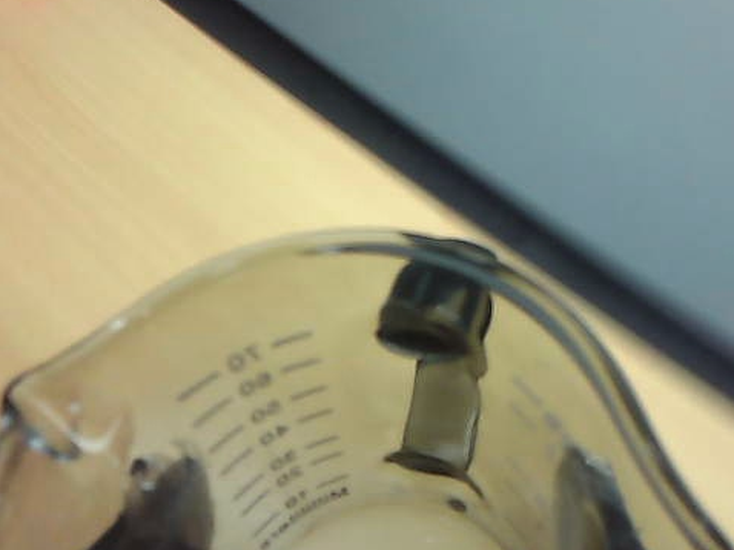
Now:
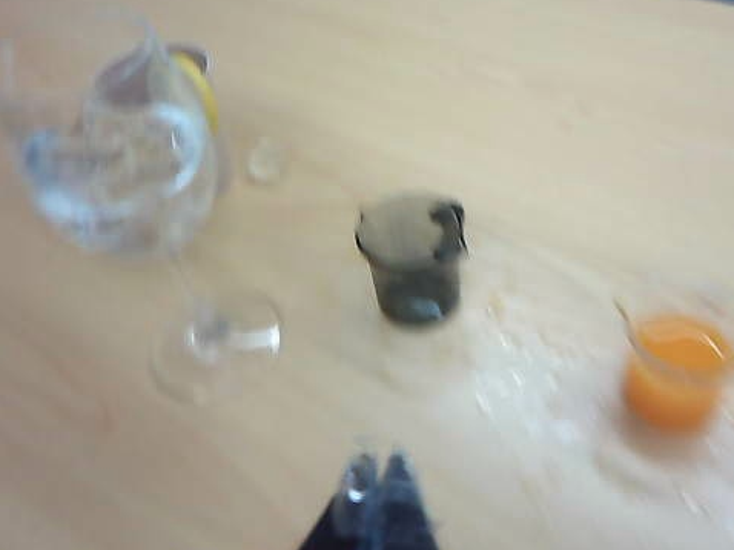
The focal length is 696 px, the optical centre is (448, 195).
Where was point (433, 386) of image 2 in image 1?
out of view
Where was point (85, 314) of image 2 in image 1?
out of view
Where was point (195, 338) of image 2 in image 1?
out of view
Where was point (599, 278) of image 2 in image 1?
out of view
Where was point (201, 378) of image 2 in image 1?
out of view
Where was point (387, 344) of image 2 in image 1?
out of view
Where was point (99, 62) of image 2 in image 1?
out of view
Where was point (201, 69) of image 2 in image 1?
out of view
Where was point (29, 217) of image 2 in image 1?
out of view
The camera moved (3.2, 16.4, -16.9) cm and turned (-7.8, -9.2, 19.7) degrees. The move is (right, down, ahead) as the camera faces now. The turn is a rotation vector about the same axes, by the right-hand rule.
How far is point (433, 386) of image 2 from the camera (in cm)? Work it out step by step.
Same point in image 1: out of view, so can't triangulate
Depth by eye ≈ 38.2 cm
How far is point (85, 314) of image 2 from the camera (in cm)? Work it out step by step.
Same point in image 1: out of view, so can't triangulate
Depth by eye ≈ 43.5 cm
